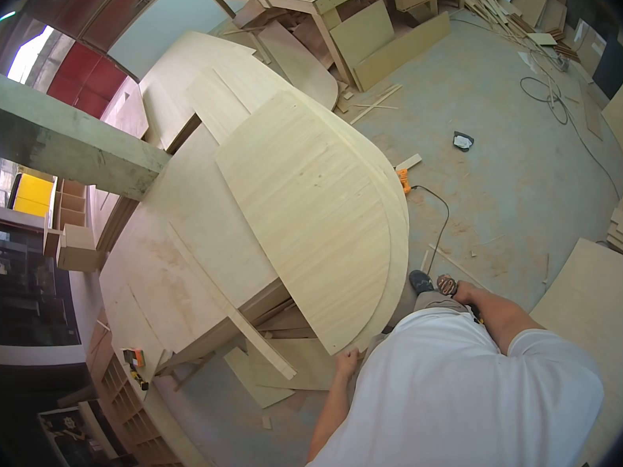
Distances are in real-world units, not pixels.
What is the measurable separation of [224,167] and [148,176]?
2.780ft

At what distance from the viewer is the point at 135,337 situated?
4.754 ft

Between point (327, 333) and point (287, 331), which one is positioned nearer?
point (327, 333)

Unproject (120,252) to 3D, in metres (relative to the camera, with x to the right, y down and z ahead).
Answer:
(-1.706, 0.175, 1.674)

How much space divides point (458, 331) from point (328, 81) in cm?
185.8

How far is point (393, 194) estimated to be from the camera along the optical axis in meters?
0.889

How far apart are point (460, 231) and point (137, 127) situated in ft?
10.162

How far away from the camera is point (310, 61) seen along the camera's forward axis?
1715mm

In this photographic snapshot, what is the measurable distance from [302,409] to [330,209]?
140.8cm

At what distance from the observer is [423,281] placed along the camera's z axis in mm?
1255

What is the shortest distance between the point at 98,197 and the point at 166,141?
56.36 inches

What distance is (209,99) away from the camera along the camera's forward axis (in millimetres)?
1444

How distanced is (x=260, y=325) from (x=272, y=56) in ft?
8.018

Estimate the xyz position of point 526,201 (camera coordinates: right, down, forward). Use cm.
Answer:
(141.6, -20.1, 112.3)

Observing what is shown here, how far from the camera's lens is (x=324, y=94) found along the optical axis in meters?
1.648

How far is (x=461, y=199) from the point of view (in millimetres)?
1290

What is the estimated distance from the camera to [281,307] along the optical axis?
5.062 ft

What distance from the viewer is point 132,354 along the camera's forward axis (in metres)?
1.308

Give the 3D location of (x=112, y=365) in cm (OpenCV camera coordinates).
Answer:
(-246.7, 165.9, 190.9)
